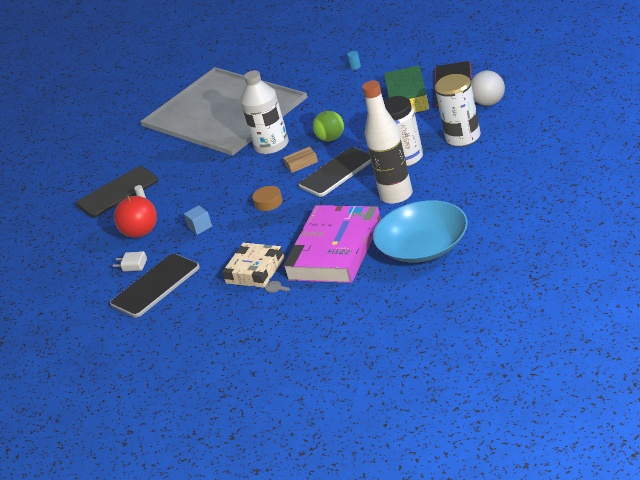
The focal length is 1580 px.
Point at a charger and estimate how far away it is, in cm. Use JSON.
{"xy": [132, 261], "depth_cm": 282.5}
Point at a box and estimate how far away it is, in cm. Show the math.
Pixel: (253, 265)
Edge pixels: (229, 262), (277, 267)
Size in pixels = √((277 - 229)² + (267 - 262)²) = 48 px
Physical size ≈ 8.4 cm
Depth = focal length · physical size / size in pixels = 1580 · 8.4 / 48 = 276.5 cm
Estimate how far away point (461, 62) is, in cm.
315.5
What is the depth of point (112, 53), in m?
3.538
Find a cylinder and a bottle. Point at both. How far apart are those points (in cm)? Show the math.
Cylinder: pixel (267, 198), depth ≈ 289.3 cm
Bottle: pixel (263, 115), depth ≈ 300.5 cm
Gap in the image plane ≈ 16.1 cm
Depth gap = 300.5 - 289.3 = 11.2 cm
Straight-line distance = √(gap in the image plane² + depth gap²) = √(16.1² + 11.2²) = 19.6 cm
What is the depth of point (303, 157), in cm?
298.2
